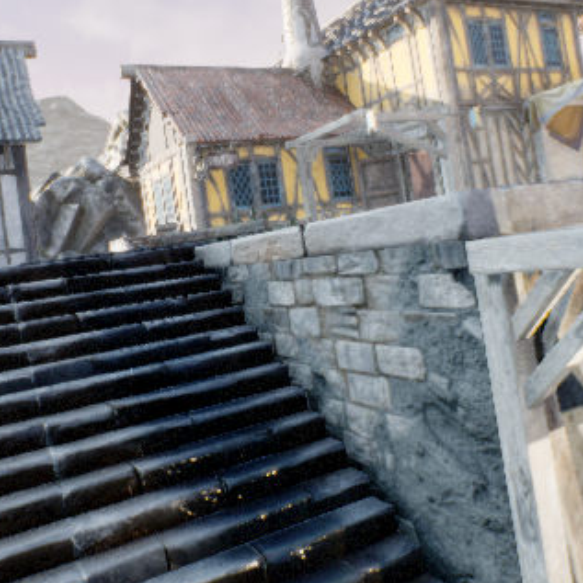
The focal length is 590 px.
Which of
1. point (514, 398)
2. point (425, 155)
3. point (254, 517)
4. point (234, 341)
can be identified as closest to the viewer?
point (514, 398)

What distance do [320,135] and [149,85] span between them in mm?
5087

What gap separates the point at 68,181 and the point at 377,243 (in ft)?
71.1

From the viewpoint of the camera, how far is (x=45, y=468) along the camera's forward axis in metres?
4.25

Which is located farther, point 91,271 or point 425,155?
point 425,155

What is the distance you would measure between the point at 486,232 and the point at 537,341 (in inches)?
27.9

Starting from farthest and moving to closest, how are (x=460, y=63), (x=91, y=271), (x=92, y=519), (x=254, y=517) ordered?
(x=460, y=63) > (x=91, y=271) > (x=254, y=517) > (x=92, y=519)

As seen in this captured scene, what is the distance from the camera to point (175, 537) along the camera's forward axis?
13.4 ft

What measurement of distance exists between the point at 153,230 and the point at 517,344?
1582 cm

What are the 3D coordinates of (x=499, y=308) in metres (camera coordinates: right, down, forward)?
(1.13, 0.07, 3.46)

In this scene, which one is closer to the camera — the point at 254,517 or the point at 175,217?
the point at 254,517

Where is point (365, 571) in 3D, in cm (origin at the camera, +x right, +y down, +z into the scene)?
(45, 182, 416)

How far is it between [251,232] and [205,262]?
0.63 meters

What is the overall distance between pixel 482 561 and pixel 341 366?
1.60m

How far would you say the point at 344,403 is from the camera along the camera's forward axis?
4941 millimetres

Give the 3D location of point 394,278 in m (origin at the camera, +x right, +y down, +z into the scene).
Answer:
(0.69, -0.11, 4.18)

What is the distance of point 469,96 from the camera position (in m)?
16.1

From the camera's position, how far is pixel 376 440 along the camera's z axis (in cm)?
467

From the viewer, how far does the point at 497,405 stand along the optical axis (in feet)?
11.8

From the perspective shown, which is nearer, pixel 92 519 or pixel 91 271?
pixel 92 519

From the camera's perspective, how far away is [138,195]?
903 inches

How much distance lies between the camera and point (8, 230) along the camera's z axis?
493 inches

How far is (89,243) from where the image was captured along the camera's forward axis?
2220cm
